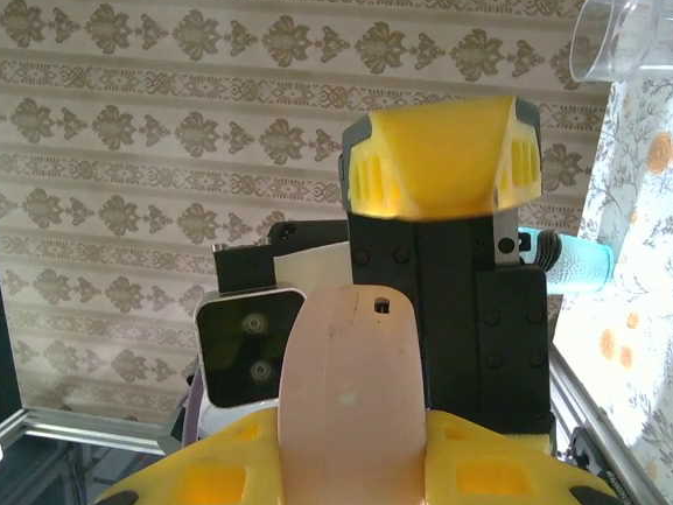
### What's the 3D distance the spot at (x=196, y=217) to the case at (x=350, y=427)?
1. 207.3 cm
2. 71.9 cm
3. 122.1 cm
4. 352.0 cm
2. 71.9 cm

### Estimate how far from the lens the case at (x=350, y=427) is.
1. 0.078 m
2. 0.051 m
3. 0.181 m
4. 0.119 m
1. 0.078 m

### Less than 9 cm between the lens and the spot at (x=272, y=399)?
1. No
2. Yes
1. No

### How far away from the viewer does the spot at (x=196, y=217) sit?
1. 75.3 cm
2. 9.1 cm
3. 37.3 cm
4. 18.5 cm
1. 75.3 cm

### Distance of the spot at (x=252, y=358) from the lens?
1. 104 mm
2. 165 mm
2. 165 mm

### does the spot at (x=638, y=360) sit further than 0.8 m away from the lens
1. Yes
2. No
2. No

